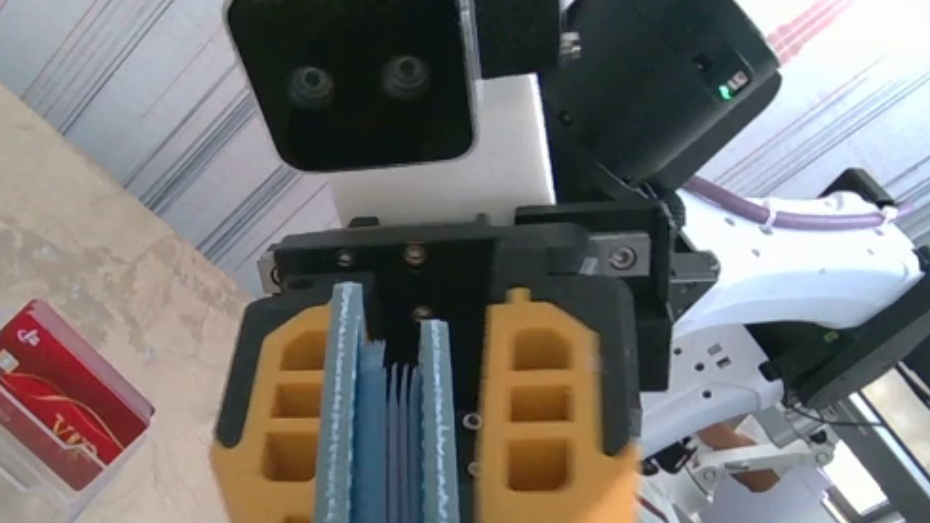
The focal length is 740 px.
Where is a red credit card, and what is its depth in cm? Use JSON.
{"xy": [46, 379], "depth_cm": 38.3}
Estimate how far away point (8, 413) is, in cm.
38.5
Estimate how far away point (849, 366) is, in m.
0.441
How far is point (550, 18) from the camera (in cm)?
13.1
